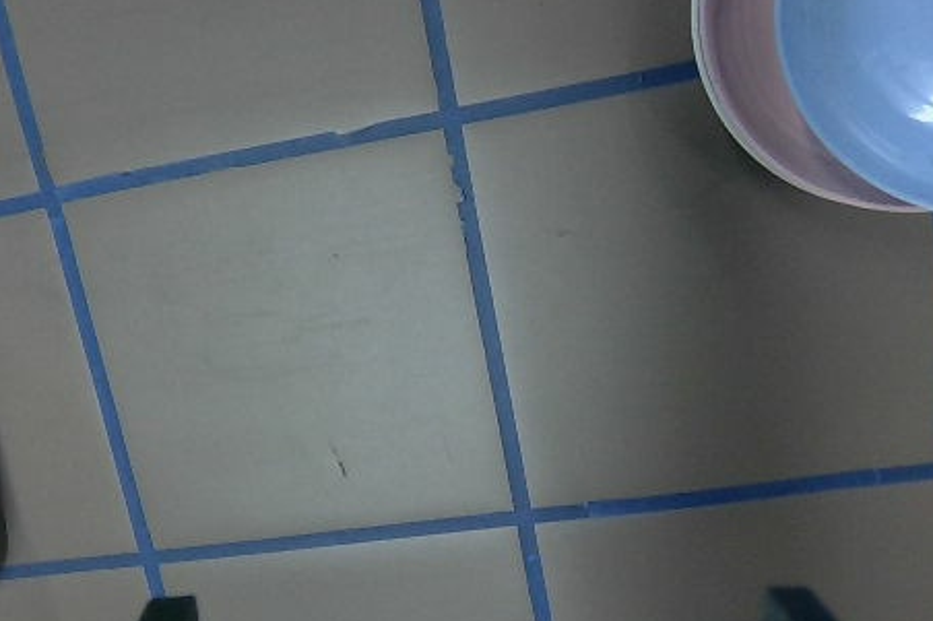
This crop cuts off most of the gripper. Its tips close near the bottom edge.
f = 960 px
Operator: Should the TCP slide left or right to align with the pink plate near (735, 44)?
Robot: right
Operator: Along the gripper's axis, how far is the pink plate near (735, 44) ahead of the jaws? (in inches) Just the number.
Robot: 13.0
